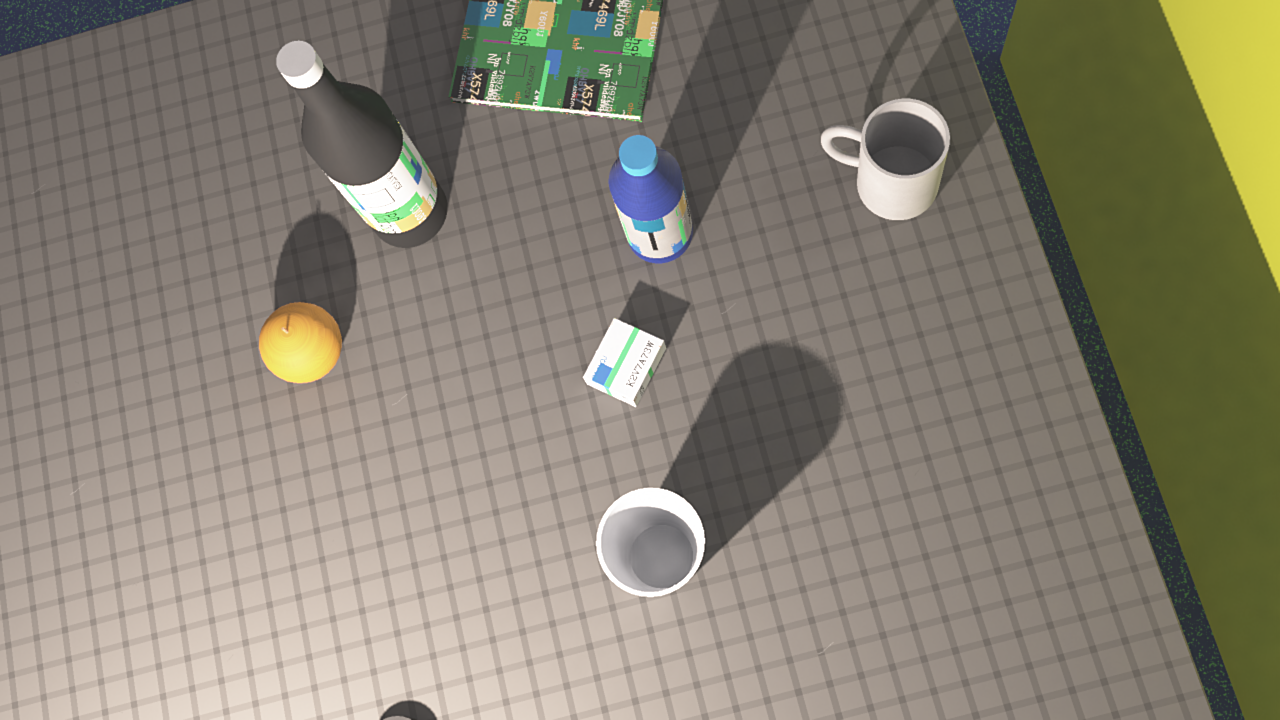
Which of these is closer to the viewer: the bottle at x=364, y=151 or the point at x=1010, y=114? Format: JSON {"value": "bottle at x=364, y=151"}
What distance is the cup at x=650, y=542 from the camera at (metres)? Format: JSON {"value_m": 1.18}
Which is the more faraway one, the point at x=1131, y=446 or the point at x=942, y=238? Format: JSON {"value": "point at x=1131, y=446"}
Quick check: how far is the box at x=625, y=362 from the point at x=694, y=575 (metres)? Format: JSON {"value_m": 0.20}
Can you tell how far the box at x=625, y=362 is from the camera (metres)? Format: JSON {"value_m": 1.20}
How far away does the point at x=522, y=345 sit from the point where this was shot (metres)? Format: JSON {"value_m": 1.24}
How far away from the viewer does the point at x=511, y=104 sit (metres)? Format: JSON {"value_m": 1.31}
